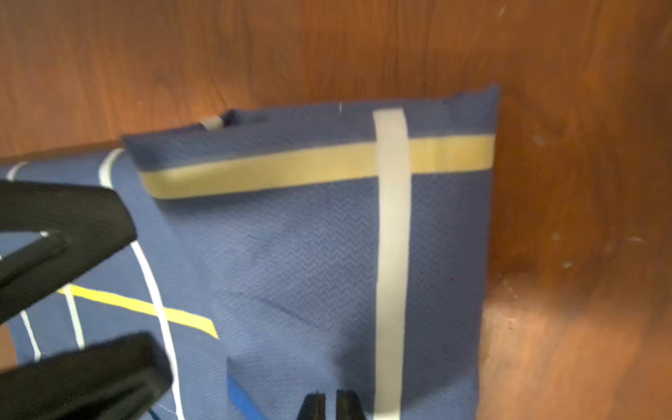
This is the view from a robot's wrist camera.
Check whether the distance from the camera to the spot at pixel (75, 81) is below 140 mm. no
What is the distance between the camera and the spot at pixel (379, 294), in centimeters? Approximately 9.4 cm.
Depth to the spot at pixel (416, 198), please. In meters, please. It's about 0.087 m away.
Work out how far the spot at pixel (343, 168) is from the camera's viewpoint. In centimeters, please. Around 8.8 cm.
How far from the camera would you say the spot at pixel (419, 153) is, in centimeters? I'd estimate 8.5 cm.
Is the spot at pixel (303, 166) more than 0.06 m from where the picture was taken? yes
